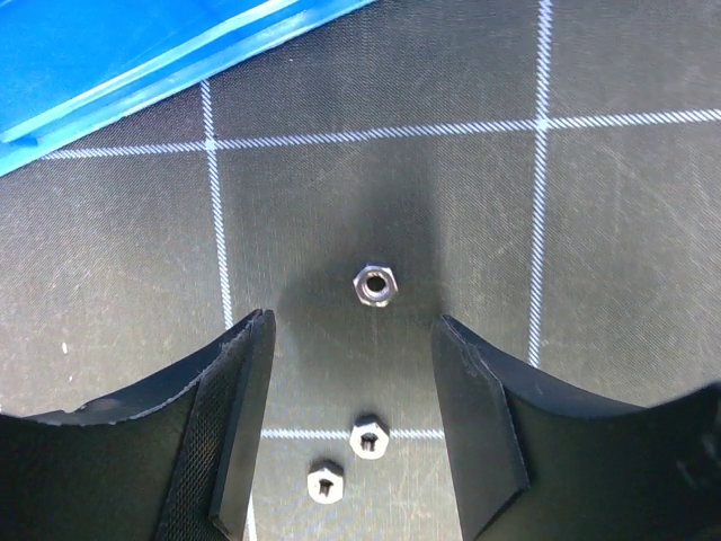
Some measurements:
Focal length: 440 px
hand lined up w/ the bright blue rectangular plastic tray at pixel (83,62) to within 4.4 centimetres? no
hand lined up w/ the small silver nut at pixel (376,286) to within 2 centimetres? yes
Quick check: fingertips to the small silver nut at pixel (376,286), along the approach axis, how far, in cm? 1.4 centimetres along the approach axis.
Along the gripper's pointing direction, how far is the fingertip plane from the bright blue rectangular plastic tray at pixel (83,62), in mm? 66 millimetres forward.
